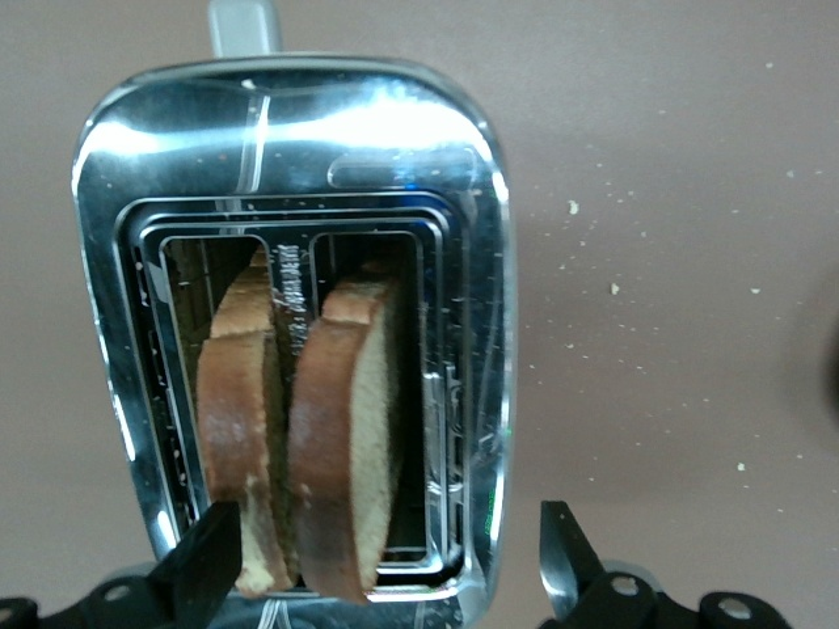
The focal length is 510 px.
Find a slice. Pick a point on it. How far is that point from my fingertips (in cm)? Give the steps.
Where the fingertips would meet: pixel (391, 512), depth ≈ 16.4 cm
Slice: pixel (345, 461), depth ≈ 14.9 cm
Forward = object depth − fingertip depth = 14.9 − 16.4 = -1.5 cm
Right of the fingertips ≈ -1.3 cm
Down from the fingertips ≈ -2.1 cm
Distance = √(forward² + right² + down²) = √((-1.5)² + (-1.3)² + (-2.1)²) = 2.9 cm
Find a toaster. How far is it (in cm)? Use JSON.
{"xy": [310, 160], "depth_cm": 16.0}
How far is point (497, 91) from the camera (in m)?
0.321
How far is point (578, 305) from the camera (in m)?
0.364
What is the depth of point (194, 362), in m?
0.191
